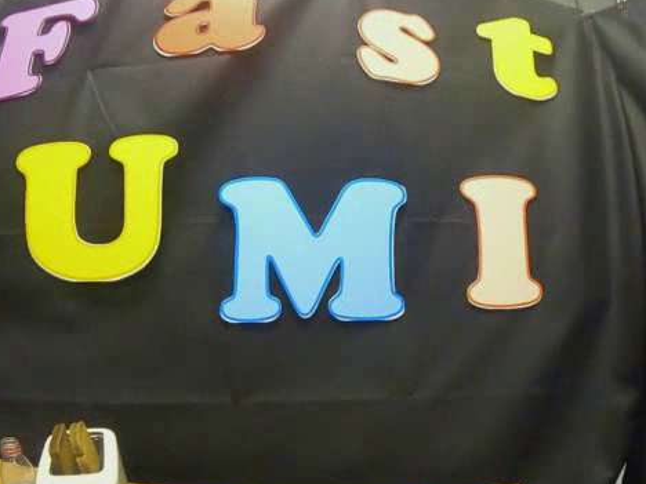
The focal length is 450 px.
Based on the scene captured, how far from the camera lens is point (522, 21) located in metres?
0.97

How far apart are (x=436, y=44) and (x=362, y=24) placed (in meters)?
0.17

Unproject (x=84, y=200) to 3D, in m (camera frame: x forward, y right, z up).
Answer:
(0.766, -0.451, 0.108)

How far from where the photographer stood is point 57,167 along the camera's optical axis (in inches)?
29.86

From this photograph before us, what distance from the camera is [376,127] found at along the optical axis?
86.4cm

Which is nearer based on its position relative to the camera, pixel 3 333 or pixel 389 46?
pixel 3 333

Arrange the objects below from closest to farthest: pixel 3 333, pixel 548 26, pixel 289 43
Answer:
pixel 3 333 < pixel 289 43 < pixel 548 26

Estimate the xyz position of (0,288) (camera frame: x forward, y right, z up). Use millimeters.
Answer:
(723, -650, -75)

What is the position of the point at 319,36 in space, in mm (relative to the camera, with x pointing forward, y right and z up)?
(876, -1, 515)

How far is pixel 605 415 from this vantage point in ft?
2.51

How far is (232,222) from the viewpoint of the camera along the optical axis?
806 mm

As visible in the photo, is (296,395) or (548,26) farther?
(548,26)

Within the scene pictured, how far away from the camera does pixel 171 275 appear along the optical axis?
30.77 inches

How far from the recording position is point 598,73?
0.96m

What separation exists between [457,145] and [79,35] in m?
0.88

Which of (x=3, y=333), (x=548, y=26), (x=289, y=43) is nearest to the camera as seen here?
(x=3, y=333)

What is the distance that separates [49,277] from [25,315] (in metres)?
0.10

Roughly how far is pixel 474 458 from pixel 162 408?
0.66 metres

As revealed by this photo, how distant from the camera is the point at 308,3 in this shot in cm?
88.6

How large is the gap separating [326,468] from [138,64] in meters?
1.02

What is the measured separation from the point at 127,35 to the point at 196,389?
868 millimetres

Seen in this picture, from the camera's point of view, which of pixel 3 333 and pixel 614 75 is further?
pixel 614 75

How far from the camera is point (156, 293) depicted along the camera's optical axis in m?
0.77
